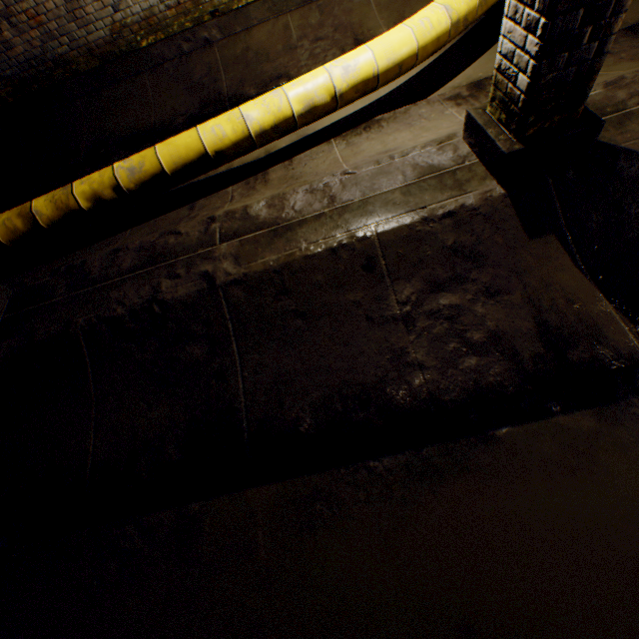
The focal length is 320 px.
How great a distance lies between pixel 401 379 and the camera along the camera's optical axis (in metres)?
2.13

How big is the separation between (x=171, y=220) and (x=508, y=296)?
338cm

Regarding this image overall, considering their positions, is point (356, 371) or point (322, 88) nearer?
point (356, 371)

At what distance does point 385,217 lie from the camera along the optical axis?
2418 mm

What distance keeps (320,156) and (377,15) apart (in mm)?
3166

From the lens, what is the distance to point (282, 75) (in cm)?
478

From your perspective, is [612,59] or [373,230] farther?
[612,59]

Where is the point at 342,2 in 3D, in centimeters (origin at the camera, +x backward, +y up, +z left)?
(-491, 487, -36)

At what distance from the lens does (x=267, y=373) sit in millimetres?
2357

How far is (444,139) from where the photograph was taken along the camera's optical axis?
106 inches

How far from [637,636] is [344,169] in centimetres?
340

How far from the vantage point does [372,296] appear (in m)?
2.35

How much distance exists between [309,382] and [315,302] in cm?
60

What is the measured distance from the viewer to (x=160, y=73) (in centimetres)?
526

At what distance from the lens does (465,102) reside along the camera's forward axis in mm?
3396

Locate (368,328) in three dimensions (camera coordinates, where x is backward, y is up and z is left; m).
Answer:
(-2.31, -0.07, -0.36)

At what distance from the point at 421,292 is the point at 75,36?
668cm

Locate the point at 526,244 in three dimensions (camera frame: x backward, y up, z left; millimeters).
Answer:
(-2232, 527, -1448)

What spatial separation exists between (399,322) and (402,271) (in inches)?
15.2

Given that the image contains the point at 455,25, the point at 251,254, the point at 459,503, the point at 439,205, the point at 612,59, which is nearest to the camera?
the point at 459,503

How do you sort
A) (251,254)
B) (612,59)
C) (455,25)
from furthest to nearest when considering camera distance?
(455,25) → (612,59) → (251,254)

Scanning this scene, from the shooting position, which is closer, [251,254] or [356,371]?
[356,371]

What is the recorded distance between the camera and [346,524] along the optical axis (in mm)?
1928
